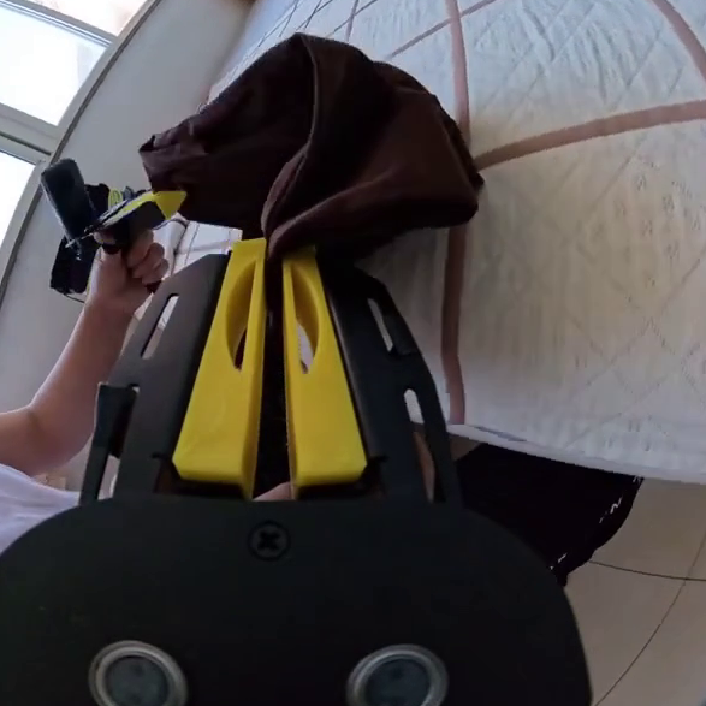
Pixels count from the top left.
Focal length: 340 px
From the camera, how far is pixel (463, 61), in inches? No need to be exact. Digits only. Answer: 7
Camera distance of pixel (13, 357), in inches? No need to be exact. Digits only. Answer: 32
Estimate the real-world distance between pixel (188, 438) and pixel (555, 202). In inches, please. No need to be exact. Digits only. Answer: 7
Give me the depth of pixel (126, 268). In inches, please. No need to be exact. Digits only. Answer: 11
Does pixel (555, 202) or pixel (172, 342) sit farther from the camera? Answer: pixel (555, 202)
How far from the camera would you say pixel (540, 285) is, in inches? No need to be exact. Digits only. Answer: 6
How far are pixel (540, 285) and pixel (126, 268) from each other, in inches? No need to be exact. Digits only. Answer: 14
